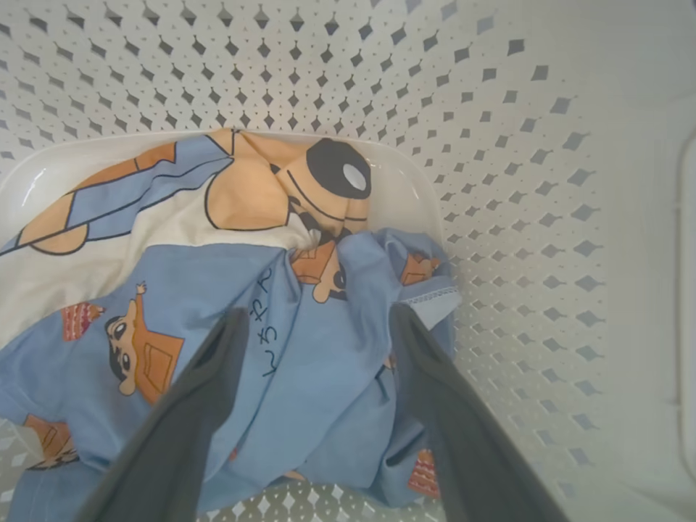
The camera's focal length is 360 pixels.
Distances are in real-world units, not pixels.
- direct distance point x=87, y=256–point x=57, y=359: 0.046 meters
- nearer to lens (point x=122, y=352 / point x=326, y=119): Point x=122, y=352
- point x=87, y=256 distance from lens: 0.151 meters
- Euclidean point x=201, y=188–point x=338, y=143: 0.066 meters
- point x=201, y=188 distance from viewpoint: 0.150 meters
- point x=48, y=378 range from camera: 0.144 meters
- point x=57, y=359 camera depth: 0.146 meters
